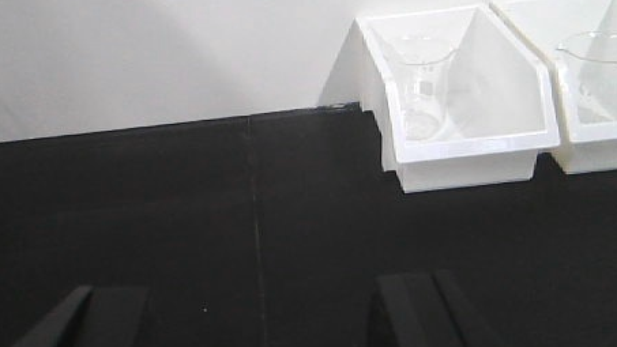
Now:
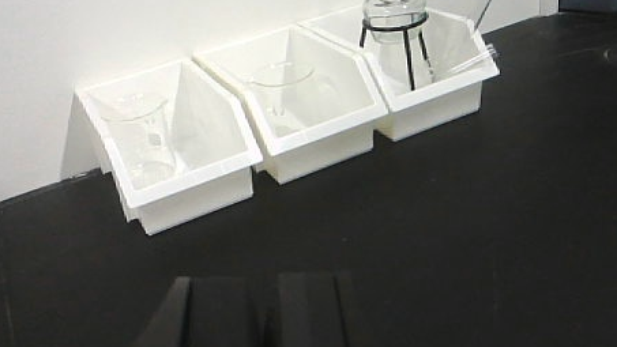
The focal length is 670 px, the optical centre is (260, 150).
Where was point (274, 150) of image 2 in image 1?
[575, 137]
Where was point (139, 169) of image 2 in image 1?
[407, 118]
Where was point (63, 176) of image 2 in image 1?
[320, 102]
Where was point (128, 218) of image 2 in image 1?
[385, 168]
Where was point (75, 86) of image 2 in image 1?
[357, 13]
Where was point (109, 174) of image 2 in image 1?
[369, 114]
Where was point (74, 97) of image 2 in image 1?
[353, 24]
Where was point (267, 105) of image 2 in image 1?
[576, 81]
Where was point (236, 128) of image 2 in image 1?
[536, 101]
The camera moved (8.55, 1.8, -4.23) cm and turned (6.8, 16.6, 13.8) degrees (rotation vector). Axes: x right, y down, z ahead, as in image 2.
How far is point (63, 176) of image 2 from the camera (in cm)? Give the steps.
In image 1: (320, 102)
Lens distortion: small
With the camera's turn undone = (320, 102) rotated by (-6.8, -16.6, -13.8) degrees = (122, 192)
Parallax in x = 122 - 63 = 59 px
Pixels from centre = 122 - 260 = -138 px
Depth = (focal length × move right - pixels from centre × move ahead) / parallax = (670 × 8.55 - (-138) × (-4.23)) / 59 = (5728.5 - 583.74) / 59 = 5144.76 / 59 = 87.2 cm
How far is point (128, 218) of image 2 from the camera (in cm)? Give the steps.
In image 1: (385, 168)
Lens distortion: small
With the camera's turn undone = (385, 168) rotated by (-6.8, -16.6, -13.8) degrees = (201, 240)
Parallax in x = 201 - 128 = 73 px
Pixels from centre = 201 - 260 = -59 px
Depth = (focal length × move right - pixels from centre × move ahead) / parallax = (670 × 8.55 - (-59) × (-4.23)) / 73 = (5728.5 - 249.57) / 73 = 5478.93 / 73 = 75.1 cm
